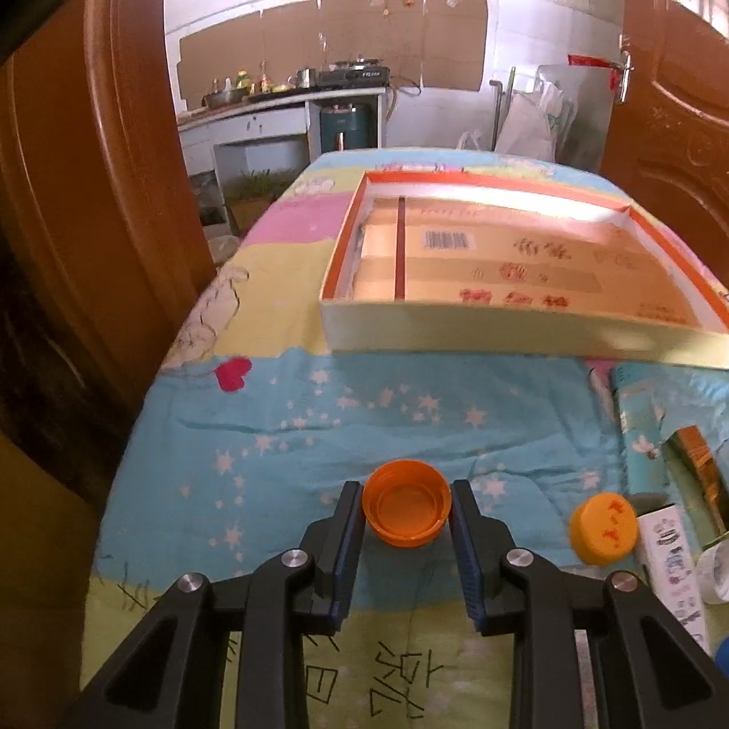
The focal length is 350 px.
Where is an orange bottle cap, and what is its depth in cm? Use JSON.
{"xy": [406, 513], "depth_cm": 11.8}
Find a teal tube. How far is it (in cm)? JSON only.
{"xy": [638, 424], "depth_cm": 14.7}
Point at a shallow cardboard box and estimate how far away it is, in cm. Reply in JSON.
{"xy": [527, 335], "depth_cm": 17.4}
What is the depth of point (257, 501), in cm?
13.0
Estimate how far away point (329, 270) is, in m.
0.176
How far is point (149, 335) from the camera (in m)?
0.176
